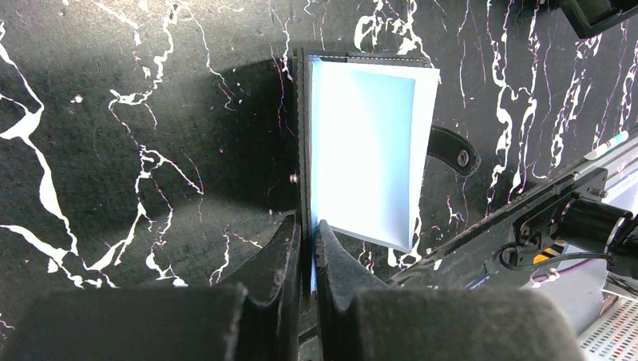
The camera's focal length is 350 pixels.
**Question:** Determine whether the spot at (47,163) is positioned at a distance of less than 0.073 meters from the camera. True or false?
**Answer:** false

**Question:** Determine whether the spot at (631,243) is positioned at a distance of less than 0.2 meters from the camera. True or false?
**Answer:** false

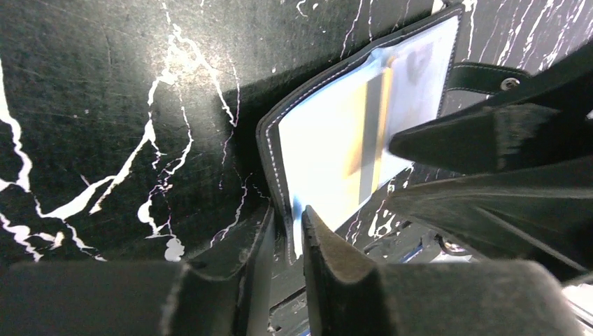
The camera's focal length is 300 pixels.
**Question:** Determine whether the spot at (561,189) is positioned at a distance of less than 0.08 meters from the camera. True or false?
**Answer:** false

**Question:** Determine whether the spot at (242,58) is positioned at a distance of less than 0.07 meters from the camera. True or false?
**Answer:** false

